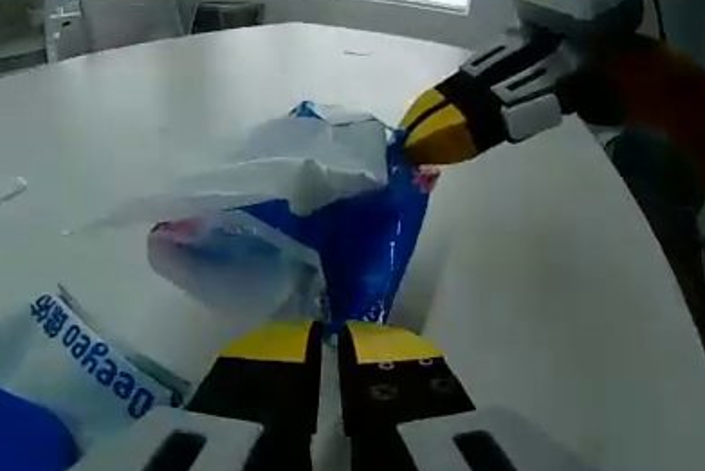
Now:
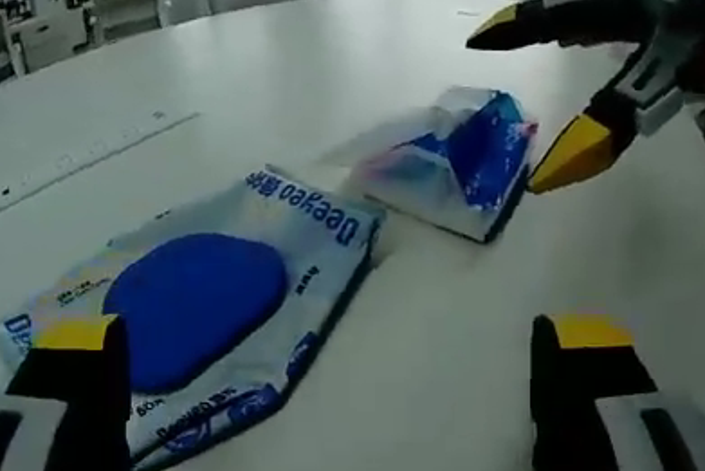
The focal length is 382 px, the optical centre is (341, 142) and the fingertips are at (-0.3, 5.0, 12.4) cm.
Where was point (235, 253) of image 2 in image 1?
[14, 416]
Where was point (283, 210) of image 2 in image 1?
[67, 362]
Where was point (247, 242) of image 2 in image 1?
[27, 403]
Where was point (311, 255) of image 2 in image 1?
[97, 430]
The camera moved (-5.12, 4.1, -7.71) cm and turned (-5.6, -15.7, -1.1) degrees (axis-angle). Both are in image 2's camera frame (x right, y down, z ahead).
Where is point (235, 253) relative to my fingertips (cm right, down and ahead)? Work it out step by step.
Match in image 1: (14, 416)
Lens distortion: too large to triangulate
Depth by eye ≈ 20.0 cm
Right of the camera ≈ -5.9 cm
Down from the camera ≈ 6.1 cm
From the fingertips = (right, down, depth) - fingertips = (-5.9, 6.1, 20.0) - (-0.3, 5.0, 12.4) = (-5.6, 1.1, 7.6) cm
Would closing now pinch that exact spot? no
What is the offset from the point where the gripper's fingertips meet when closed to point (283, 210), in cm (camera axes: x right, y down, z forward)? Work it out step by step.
Match in image 1: (67, 362)
Lens distortion: too large to triangulate
Depth by eye ≈ 22.8 cm
Right of the camera = (x - centre x) * depth / focal length = (283 - 341) * 22.8 / 382 = -3.5 cm
Down from the camera = (y - centre y) * depth / focal length = (210 - 142) * 22.8 / 382 = 4.1 cm
From the fingertips = (right, down, depth) - fingertips = (-3.5, 4.1, 22.8) - (-0.3, 5.0, 12.4) = (-3.2, -0.9, 10.4) cm
Would closing now pinch that exact spot? no
